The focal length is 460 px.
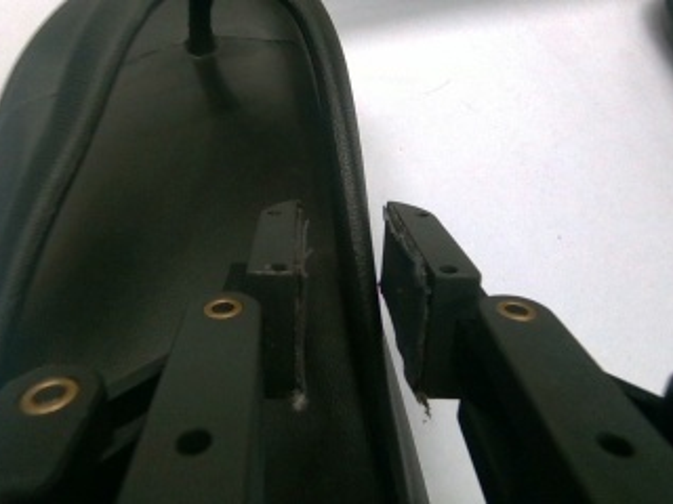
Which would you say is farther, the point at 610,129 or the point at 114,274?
the point at 610,129

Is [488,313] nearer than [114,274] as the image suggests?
Yes

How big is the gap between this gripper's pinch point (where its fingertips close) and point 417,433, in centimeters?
6.3

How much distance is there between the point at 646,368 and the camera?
0.144m

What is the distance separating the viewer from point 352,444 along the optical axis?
0.104 meters

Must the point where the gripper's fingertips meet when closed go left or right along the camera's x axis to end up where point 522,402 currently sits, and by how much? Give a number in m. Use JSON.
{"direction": "right", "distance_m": 0.024}

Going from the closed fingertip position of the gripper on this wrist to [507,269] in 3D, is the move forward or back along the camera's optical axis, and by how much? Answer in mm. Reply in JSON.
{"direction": "forward", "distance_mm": 48}

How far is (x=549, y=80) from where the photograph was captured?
201 mm

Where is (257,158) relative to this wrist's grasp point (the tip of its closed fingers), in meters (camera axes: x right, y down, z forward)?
(-0.027, -0.029, 0.053)

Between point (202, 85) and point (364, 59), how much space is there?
0.071m

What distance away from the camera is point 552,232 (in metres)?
0.164

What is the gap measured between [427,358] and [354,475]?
3.8cm

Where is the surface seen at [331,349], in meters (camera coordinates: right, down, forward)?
(-0.001, 0.024, 0.112)

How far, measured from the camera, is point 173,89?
0.170 meters

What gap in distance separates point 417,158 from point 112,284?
0.115 metres

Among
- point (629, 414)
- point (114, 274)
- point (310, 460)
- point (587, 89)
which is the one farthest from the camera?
point (587, 89)

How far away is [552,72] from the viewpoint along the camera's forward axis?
0.669 feet

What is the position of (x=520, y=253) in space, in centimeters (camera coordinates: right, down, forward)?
(6.3, 0.0, 15.9)

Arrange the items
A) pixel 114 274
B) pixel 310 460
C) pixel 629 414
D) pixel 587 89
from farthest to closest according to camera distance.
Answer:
pixel 587 89
pixel 114 274
pixel 310 460
pixel 629 414

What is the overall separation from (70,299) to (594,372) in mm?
127

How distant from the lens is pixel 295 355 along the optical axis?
0.082 meters

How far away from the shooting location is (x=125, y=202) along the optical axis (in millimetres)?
146

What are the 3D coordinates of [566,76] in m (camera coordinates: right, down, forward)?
(0.100, -0.077, 0.203)

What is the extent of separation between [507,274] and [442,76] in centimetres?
9.3

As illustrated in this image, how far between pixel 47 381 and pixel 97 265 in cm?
8.2

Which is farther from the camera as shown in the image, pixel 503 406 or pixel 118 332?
pixel 118 332

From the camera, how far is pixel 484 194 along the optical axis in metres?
0.170
